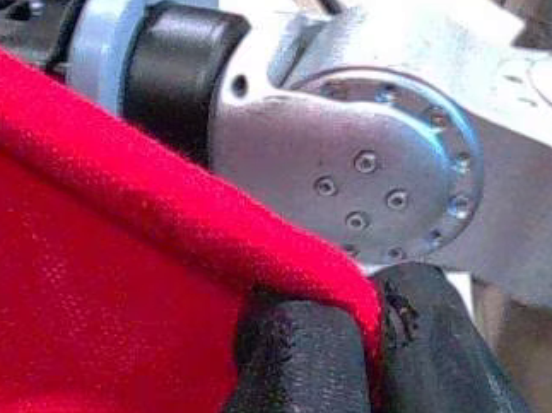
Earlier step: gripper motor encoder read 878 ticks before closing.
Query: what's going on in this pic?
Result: A close-up of red fabric at a pair of black gripper fingers, with a silver and black robot arm joint behind it.
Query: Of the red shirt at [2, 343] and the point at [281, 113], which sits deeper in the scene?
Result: point at [281, 113]
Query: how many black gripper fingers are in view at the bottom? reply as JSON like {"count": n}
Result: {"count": 2}
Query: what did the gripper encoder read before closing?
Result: It read 878 ticks before closing.
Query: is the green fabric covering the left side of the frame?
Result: There's fabric on the left side, but it's red, not green.
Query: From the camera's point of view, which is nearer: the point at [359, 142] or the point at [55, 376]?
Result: point at [55, 376]
